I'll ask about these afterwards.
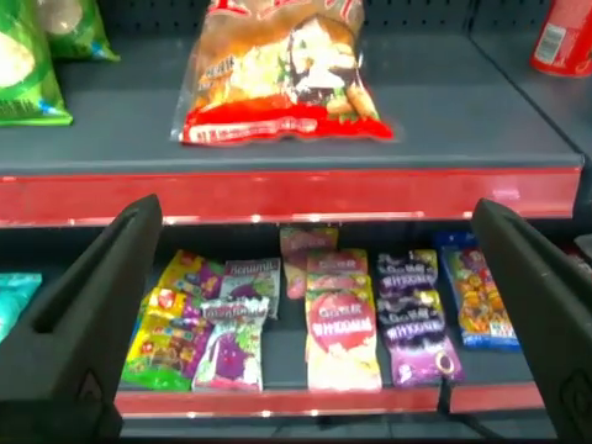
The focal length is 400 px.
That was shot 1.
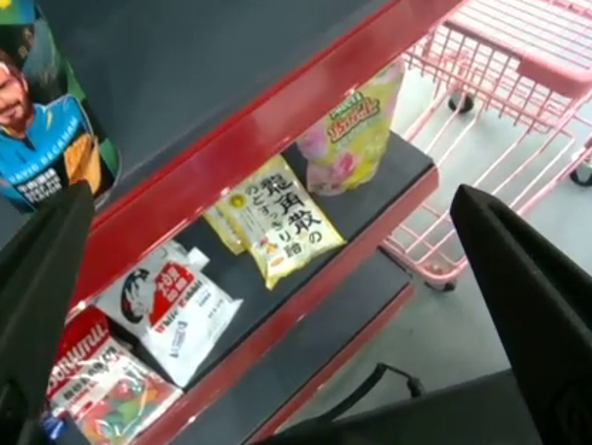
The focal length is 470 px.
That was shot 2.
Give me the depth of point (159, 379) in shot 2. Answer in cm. Approximately 59.1cm
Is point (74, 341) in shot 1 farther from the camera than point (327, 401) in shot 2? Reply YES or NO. NO
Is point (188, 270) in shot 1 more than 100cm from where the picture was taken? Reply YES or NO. NO
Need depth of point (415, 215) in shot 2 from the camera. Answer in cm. Approximately 122.5cm
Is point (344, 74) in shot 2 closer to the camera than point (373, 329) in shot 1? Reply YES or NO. YES
